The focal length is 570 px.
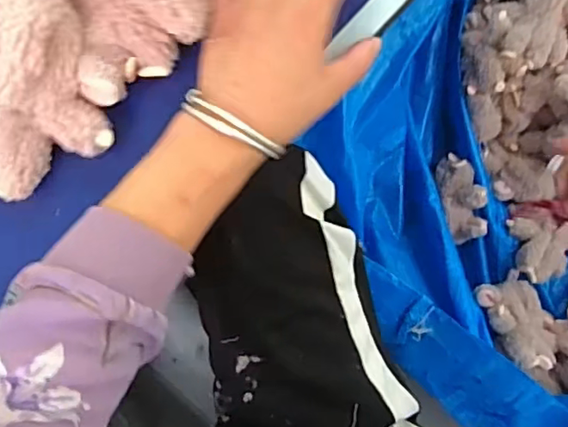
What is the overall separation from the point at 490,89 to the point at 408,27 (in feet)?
0.483

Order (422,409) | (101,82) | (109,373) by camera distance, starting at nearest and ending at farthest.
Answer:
1. (109,373)
2. (101,82)
3. (422,409)

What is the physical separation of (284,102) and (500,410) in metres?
0.499

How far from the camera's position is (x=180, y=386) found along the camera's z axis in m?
0.901

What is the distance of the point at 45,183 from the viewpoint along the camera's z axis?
40.3 centimetres

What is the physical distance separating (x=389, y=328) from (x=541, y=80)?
0.439 m

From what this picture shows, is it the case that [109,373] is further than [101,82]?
No

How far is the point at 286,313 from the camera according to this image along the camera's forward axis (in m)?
0.459

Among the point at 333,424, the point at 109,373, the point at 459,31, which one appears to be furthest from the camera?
the point at 459,31

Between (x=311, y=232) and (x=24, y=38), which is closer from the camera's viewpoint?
(x=24, y=38)

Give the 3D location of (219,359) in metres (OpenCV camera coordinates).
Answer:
(-0.060, 0.136, 0.534)

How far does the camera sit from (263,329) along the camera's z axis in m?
0.450

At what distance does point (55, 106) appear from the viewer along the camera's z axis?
0.379 metres

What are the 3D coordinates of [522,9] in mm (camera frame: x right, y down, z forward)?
(330, -282, 792)

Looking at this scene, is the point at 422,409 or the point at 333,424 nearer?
the point at 333,424

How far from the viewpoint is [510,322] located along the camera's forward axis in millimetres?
800

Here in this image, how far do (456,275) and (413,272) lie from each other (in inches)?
2.56

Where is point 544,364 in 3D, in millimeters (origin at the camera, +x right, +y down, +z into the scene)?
(354, 205, 779)

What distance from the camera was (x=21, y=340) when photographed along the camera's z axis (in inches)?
11.22

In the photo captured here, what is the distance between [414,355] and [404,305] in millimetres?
78

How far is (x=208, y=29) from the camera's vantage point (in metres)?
0.373

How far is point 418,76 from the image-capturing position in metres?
0.871

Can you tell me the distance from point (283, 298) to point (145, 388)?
1.748 feet
